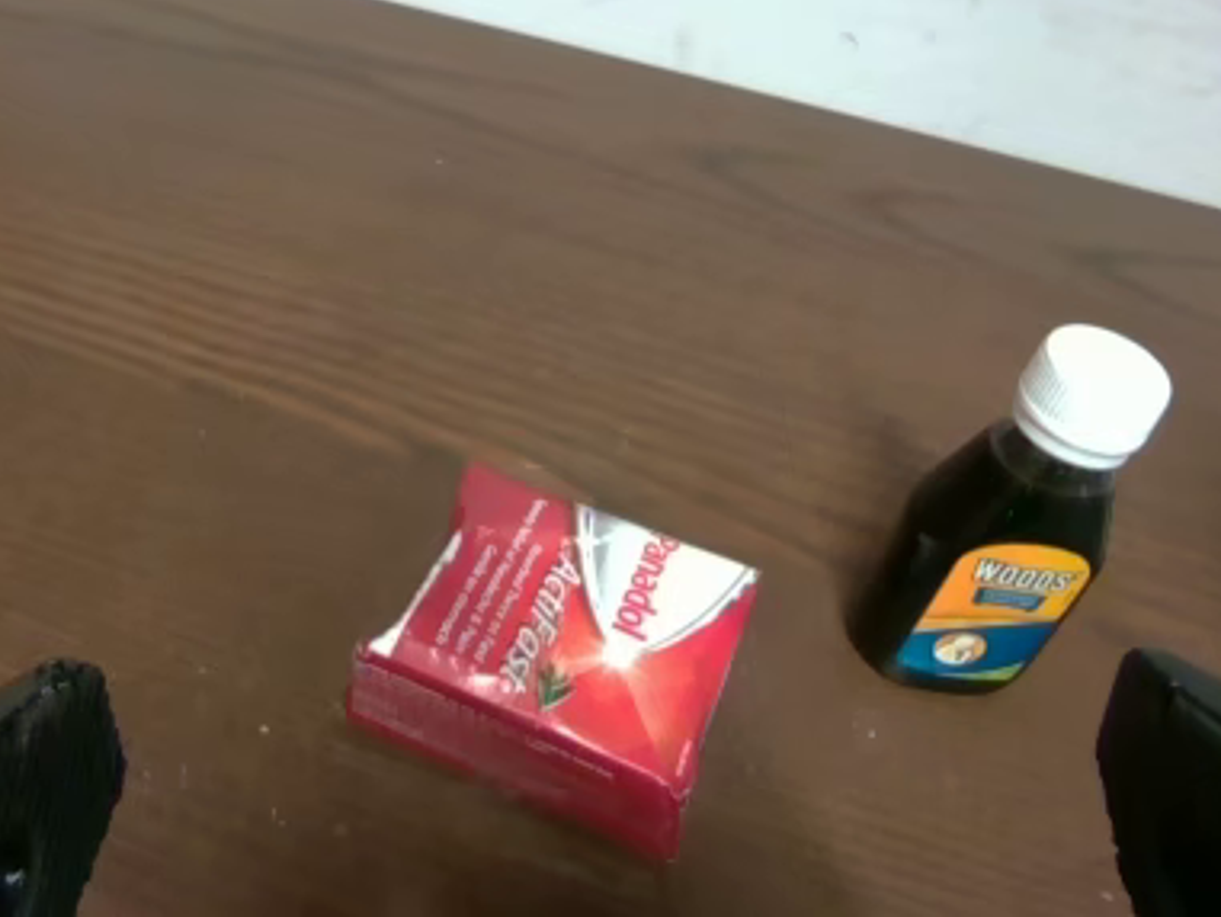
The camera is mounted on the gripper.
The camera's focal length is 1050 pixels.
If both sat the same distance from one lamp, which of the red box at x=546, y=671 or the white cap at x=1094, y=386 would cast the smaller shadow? the white cap
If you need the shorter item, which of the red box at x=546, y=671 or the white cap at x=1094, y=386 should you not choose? the red box
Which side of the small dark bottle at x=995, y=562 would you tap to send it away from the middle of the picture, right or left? left
